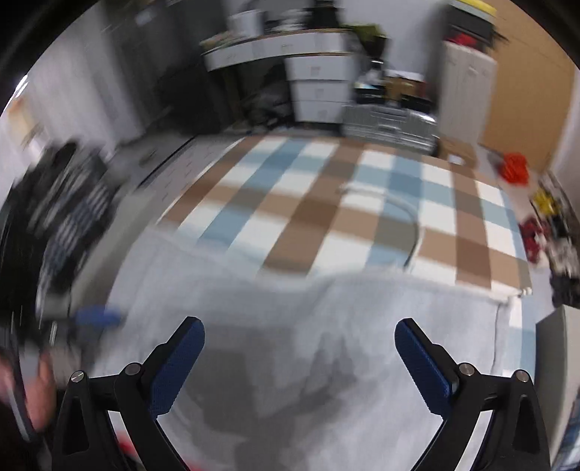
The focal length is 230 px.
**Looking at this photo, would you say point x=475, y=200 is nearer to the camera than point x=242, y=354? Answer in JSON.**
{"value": false}

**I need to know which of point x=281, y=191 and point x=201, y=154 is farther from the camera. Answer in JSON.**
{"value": "point x=201, y=154"}

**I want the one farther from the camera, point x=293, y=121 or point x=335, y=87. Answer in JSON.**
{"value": "point x=293, y=121"}

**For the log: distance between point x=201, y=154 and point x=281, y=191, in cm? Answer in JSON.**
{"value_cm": 143.2}

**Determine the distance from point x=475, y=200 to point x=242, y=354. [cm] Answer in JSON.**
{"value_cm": 43.3}

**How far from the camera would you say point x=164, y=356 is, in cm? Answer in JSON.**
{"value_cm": 7.8}

